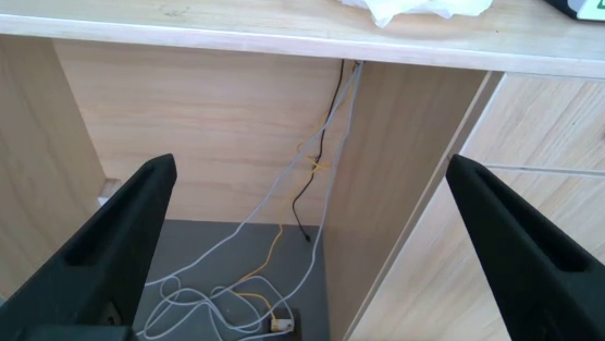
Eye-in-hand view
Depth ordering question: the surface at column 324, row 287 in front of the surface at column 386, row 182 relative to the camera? No
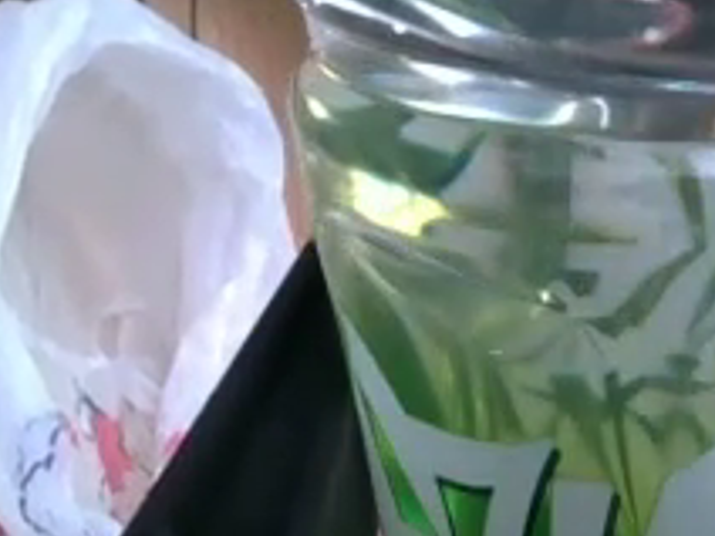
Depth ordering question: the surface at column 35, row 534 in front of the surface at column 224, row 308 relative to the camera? Yes
